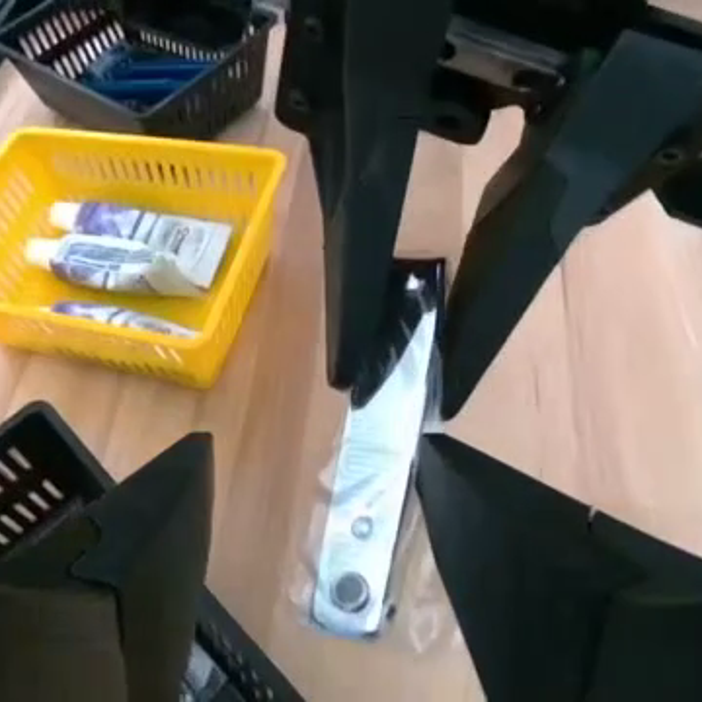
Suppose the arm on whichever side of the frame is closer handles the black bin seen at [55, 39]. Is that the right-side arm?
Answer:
No.
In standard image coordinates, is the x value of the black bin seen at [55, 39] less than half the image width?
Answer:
Yes.
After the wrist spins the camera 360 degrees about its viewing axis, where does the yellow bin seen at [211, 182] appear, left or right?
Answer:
Left.
